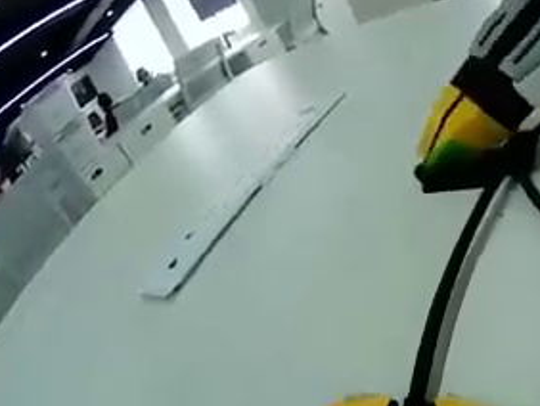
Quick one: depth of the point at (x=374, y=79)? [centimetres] 43.8 centimetres
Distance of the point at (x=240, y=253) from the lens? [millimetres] 281 millimetres
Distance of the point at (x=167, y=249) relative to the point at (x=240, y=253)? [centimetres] 11.1 centimetres
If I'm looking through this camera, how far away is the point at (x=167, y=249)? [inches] 14.3 inches
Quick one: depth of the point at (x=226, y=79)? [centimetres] 273.9 centimetres
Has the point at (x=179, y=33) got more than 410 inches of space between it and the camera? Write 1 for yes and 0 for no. 0
